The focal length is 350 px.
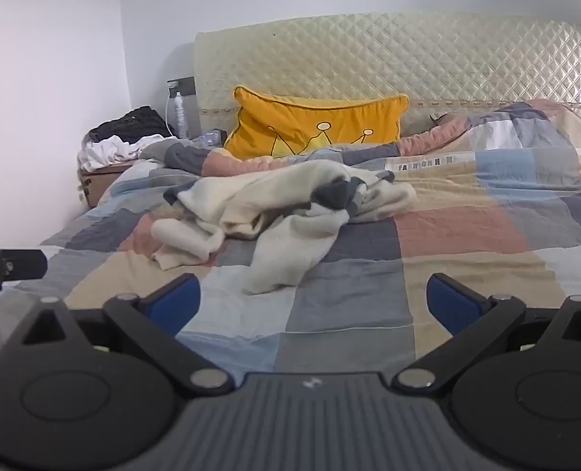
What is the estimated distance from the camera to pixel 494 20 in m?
1.018

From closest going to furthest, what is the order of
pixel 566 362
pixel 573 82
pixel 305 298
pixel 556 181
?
pixel 566 362 → pixel 305 298 → pixel 556 181 → pixel 573 82

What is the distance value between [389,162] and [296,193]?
0.362 metres

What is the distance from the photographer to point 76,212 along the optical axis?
4.592 ft

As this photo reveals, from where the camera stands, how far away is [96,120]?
4.856 ft

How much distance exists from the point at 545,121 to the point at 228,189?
3.273 feet

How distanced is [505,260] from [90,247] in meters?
0.845

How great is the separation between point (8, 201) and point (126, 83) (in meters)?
0.949

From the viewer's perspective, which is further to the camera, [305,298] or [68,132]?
[68,132]

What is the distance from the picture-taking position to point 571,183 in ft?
2.320

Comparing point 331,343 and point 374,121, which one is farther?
point 374,121

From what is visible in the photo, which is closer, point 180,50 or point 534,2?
point 534,2

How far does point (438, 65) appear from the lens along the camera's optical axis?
3.800 ft

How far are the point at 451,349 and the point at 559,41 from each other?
157.7 centimetres

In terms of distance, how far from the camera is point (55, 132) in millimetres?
1241

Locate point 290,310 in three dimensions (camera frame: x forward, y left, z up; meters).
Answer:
(0.500, 0.000, -0.107)

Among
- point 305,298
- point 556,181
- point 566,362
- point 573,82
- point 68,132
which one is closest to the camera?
point 566,362

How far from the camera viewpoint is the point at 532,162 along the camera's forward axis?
2.503ft

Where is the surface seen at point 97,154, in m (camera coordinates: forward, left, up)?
(1.336, 0.832, 0.322)

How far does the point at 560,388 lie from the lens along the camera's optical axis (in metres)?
0.046

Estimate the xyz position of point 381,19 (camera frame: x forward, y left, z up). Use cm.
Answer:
(115.0, -34.3, 82.4)

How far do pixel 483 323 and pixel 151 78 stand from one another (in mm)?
1922

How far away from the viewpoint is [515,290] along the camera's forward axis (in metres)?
0.442
